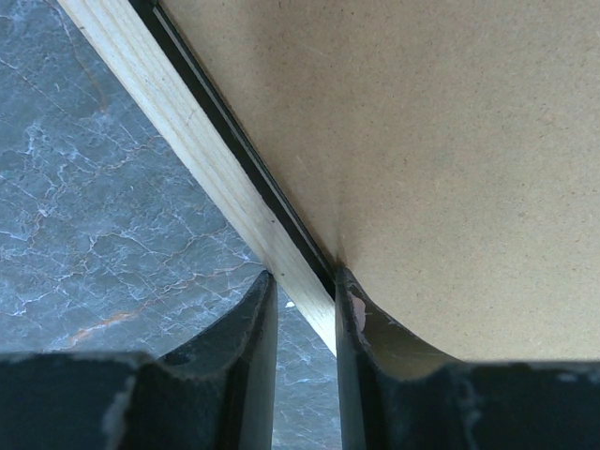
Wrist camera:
The camera depth at the spot at column 278, row 80 is 118mm.
The spot at column 157, row 236 lies at a distance from the spot at column 226, row 352 of about 101mm.
distance from the spot at column 173, row 262 to the spot at column 371, row 97 is roughly 106mm
From where the picture was taken, the spot at column 157, row 236 is about 164mm away.
Relative to the camera, the spot at column 226, row 352 sits at a depth of 76mm.
Seen from the camera, the spot at column 173, row 262 lies at a depth of 172mm.
The spot at column 557, row 194 sits 129mm from the camera.
The distance from the camera to the spot at column 371, row 97 is 118mm.
